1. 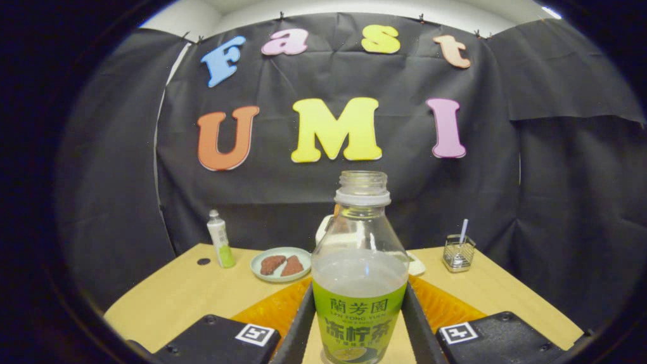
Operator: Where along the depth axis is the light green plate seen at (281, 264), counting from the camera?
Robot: ~58.6 centimeters
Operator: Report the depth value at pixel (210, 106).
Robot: ~78.1 centimeters
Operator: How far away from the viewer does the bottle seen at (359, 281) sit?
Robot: ~8.9 centimeters
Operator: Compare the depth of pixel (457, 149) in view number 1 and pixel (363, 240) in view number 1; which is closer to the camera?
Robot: Pixel (363, 240) in view number 1
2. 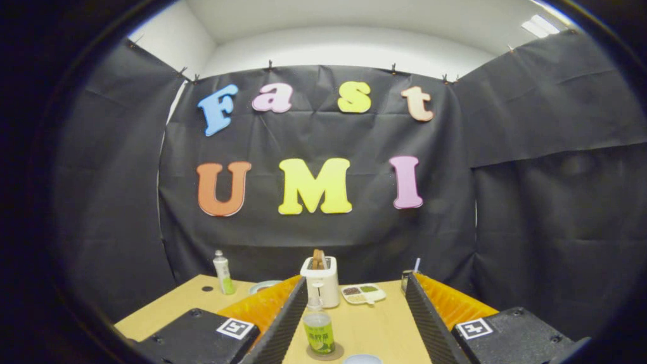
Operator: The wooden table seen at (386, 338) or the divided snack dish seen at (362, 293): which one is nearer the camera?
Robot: The wooden table
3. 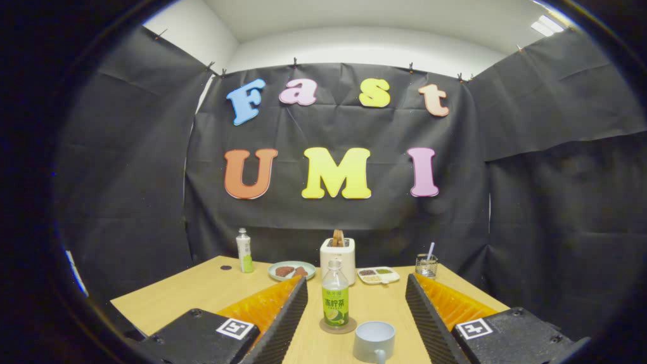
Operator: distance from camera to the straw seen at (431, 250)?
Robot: ~70.4 centimeters
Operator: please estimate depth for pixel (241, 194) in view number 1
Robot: ~76.5 centimeters
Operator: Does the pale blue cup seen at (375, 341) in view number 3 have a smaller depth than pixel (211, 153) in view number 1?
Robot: Yes
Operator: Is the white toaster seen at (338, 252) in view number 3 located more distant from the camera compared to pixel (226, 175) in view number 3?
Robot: No
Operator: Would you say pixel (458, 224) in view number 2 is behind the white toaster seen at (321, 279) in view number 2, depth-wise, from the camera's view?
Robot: Yes
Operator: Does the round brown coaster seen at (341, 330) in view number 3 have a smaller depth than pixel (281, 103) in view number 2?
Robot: Yes
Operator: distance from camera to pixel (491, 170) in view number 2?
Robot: ~81.0 centimeters
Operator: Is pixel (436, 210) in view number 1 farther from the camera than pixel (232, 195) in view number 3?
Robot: No
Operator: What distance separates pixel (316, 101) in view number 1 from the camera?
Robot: ~76.2 centimeters
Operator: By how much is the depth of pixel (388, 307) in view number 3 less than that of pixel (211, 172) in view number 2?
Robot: 50.3 centimeters
